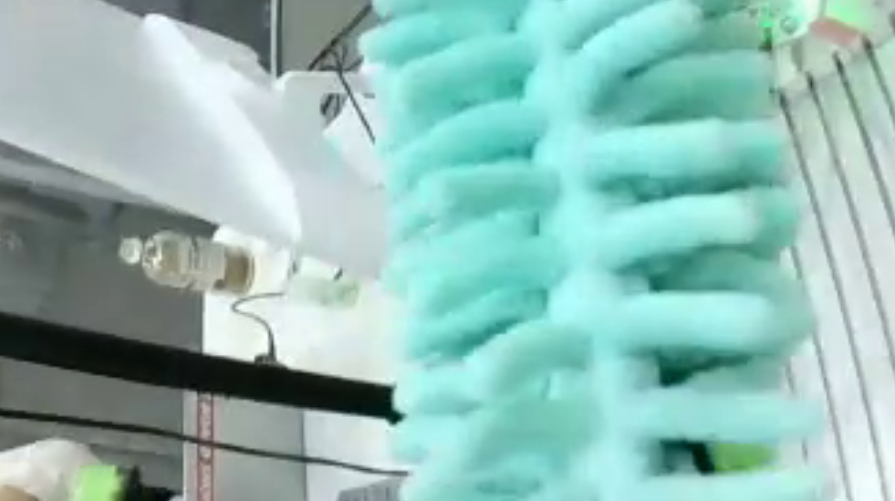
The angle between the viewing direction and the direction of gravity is 51 degrees.
